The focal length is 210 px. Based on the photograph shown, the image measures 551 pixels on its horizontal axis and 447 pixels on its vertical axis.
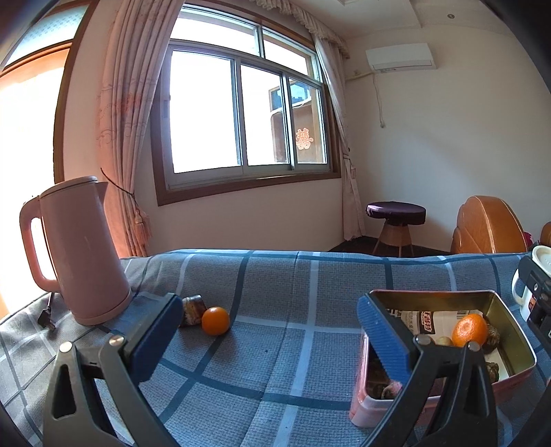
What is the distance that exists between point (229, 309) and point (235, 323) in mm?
26

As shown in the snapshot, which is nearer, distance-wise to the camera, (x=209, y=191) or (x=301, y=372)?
(x=301, y=372)

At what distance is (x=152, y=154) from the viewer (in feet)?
2.918

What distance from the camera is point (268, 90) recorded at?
1456mm

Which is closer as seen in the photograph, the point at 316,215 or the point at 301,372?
the point at 301,372

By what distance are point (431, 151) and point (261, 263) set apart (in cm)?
233.3

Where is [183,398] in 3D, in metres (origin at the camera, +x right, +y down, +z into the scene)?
(-0.082, 0.156, 0.144)

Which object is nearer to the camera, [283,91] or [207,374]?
[207,374]

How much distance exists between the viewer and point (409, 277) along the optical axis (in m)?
0.237

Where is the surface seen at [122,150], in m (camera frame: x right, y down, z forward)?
(-0.643, -0.373, 0.706)

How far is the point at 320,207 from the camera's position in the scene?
195.3cm

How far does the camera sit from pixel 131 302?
1.000ft

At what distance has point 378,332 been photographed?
0.082 meters

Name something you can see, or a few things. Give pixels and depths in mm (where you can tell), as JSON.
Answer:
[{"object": "loose orange", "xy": [215, 320], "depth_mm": 233}, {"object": "kettle", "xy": [79, 251]}, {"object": "dark fruit", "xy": [192, 310], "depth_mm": 245}]

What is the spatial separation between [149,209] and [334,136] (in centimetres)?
191.6

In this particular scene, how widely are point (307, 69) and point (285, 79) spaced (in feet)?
2.104

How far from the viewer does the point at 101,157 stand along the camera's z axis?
26.63 inches

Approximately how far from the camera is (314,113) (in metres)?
1.911
